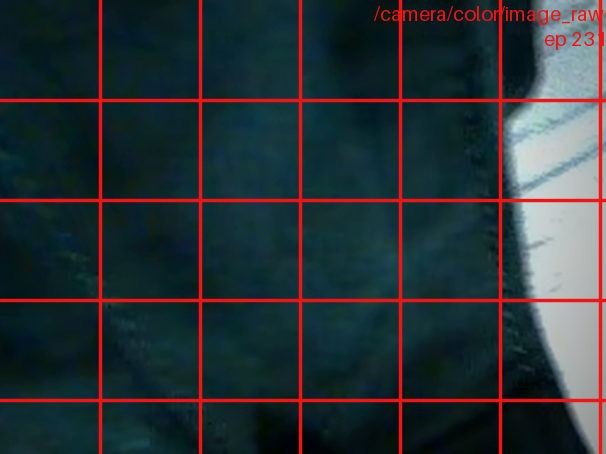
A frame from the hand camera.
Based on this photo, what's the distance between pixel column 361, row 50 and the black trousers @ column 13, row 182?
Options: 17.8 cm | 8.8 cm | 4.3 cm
4.3 cm
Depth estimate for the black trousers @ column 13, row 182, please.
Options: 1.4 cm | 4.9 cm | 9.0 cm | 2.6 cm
9.0 cm
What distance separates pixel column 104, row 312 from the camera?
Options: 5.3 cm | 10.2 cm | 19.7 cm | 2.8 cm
10.2 cm
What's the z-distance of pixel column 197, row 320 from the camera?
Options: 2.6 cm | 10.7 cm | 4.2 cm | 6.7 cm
10.7 cm
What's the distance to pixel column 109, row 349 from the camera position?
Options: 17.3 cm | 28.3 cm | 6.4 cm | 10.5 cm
10.5 cm
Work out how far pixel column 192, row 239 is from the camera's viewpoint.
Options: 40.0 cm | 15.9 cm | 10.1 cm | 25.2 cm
10.1 cm
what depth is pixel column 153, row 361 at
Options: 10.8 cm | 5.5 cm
10.8 cm
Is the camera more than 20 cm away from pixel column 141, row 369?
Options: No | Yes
No
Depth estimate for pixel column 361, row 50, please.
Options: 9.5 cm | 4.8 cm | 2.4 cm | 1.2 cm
9.5 cm
